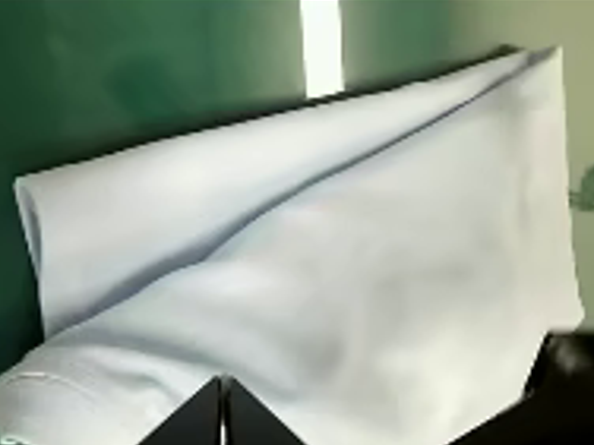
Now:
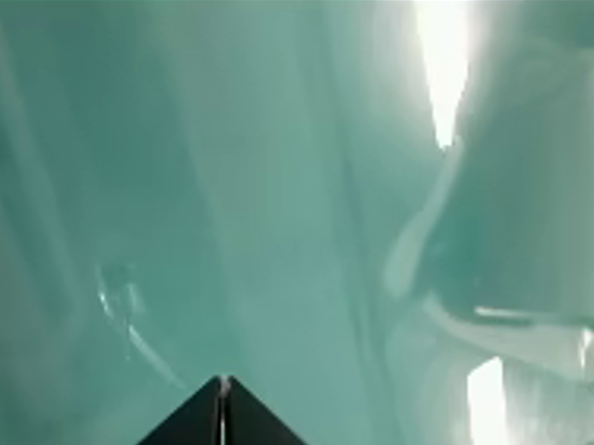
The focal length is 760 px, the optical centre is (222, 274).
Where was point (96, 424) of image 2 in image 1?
out of view
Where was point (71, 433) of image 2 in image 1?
out of view
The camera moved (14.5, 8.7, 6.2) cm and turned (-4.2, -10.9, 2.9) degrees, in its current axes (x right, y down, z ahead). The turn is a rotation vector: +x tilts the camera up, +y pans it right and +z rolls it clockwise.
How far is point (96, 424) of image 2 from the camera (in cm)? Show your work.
Match in image 1: out of view, so can't triangulate
Depth ≈ 33.2 cm
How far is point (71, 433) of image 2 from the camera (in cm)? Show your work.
Match in image 1: out of view, so can't triangulate
Depth ≈ 32.8 cm
